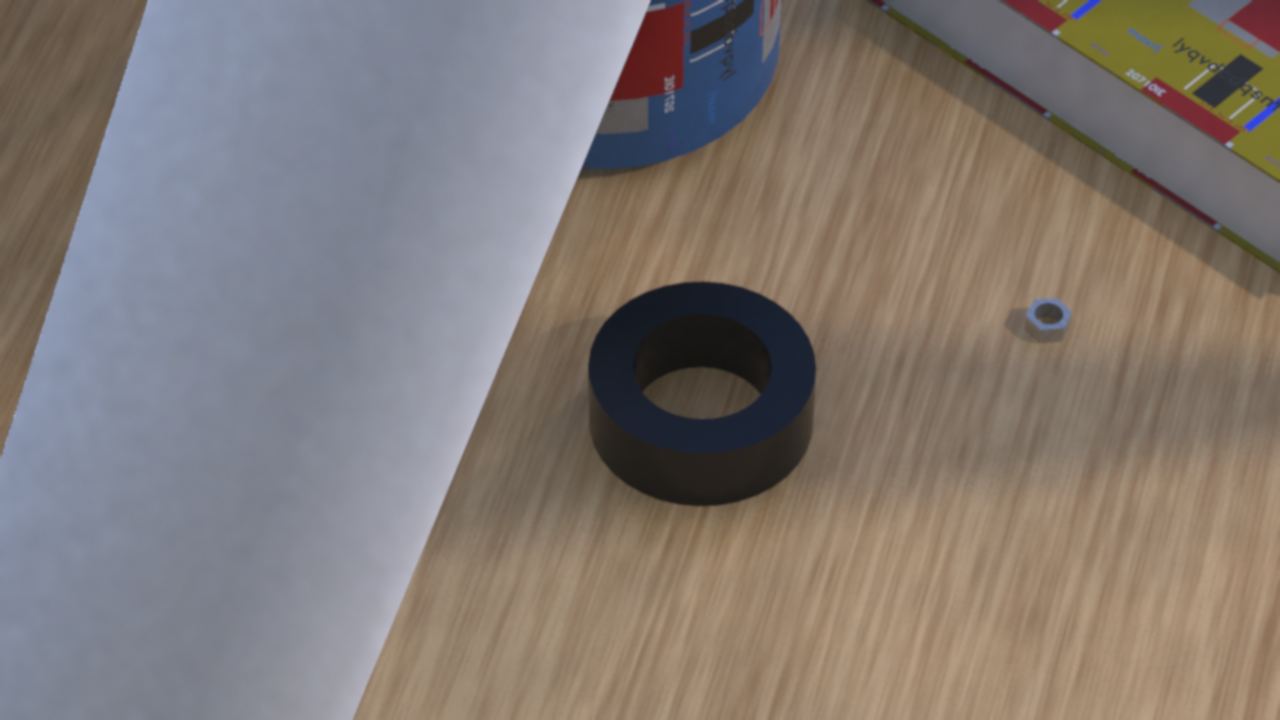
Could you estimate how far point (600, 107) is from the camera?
678 millimetres

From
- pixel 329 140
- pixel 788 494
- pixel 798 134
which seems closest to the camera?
pixel 329 140

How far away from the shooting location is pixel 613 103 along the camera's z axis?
107.2 cm

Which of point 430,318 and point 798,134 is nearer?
point 430,318

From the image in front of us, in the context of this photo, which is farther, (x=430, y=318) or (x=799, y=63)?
(x=799, y=63)

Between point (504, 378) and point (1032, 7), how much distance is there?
16.2 cm

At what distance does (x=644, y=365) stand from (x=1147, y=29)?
0.154 m

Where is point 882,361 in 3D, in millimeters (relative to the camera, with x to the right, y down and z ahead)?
(57, 0, 1056)

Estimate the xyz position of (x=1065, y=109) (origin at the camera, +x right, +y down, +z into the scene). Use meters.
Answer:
(0.105, -0.062, 1.104)

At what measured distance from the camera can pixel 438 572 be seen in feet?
3.328

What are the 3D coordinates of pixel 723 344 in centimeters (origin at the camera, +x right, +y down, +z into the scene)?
(2.0, -0.4, 104.7)

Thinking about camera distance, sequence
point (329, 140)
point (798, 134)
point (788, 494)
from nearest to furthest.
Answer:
point (329, 140) → point (788, 494) → point (798, 134)

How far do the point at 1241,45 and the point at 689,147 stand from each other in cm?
13.6

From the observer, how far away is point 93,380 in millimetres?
703

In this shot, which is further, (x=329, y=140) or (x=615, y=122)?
(x=615, y=122)

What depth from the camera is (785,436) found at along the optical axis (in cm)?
102.1

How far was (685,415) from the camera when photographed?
1045 mm

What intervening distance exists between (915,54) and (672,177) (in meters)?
0.075

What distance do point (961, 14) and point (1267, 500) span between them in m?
0.159

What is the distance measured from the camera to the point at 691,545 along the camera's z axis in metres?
1.020

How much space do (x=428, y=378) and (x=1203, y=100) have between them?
1.373 feet

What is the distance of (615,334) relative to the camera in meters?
1.036

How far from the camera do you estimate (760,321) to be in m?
1.039
